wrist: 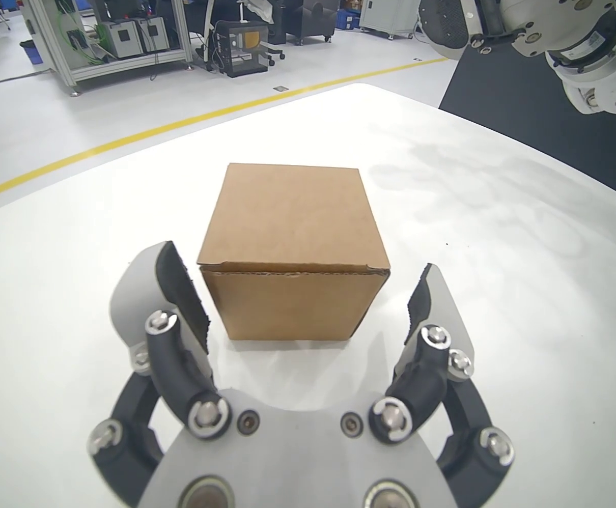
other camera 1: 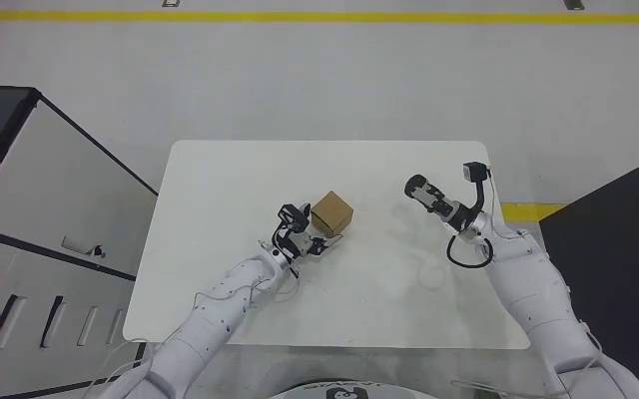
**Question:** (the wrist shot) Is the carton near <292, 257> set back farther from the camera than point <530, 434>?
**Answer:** No

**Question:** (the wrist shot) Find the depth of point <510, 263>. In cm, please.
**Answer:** Approx. 22.4 cm

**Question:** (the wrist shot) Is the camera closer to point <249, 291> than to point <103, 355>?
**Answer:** Yes

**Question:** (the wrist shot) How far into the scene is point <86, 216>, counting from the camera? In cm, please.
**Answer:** Approx. 21.8 cm

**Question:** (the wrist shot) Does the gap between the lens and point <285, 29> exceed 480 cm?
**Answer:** No

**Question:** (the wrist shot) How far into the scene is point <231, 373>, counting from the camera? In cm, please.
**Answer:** Approx. 14.4 cm

